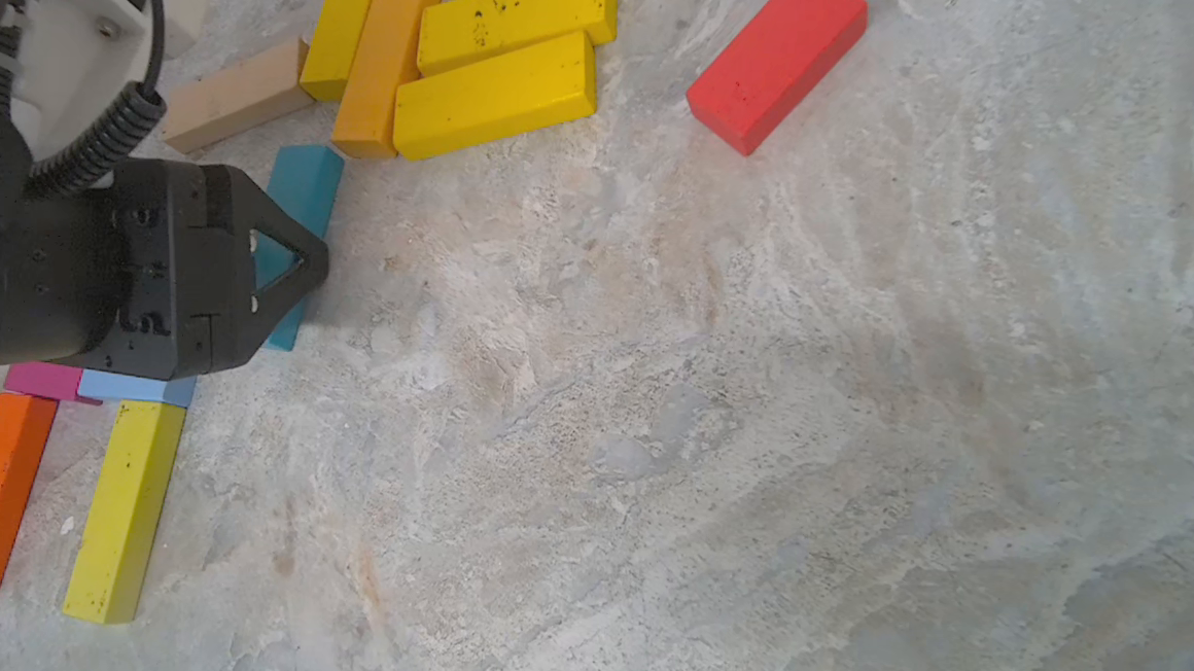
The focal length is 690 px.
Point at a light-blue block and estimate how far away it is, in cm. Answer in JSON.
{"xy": [305, 175], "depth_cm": 31.6}
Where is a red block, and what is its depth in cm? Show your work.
Location: (806, 29)
Endpoints: (746, 27), (812, 88)
Size in the image = √((812 − 746)² + (88 − 27)²) = 90 px
True size ≈ 3.2 cm
Depth = focal length × true size ÷ size in the image = 690 × 3.2 ÷ 90 = 24.5 cm
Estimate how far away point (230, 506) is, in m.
0.296
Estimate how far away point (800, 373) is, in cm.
22.5
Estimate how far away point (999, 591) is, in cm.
18.9
